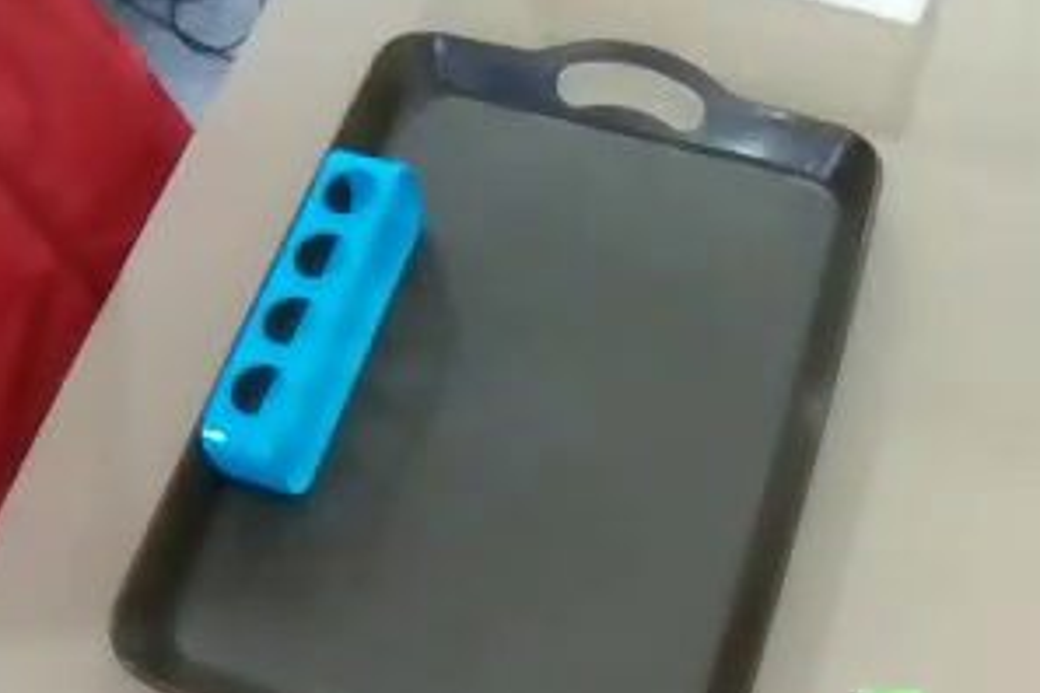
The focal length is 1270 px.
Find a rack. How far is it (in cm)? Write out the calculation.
Position in the image: (313, 316)
Edges: (244, 480), (387, 157)
Apparent size = sqrt((387 - 244)^2 + (480 - 157)^2) = 353 px
Actual size ≈ 17.6 cm
Distance = focal length * actual size / apparent size = 1270 * 17.6 / 353 = 63.3 cm
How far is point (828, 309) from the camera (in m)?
0.61
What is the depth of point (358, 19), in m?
0.75
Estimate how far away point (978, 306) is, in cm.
61.5
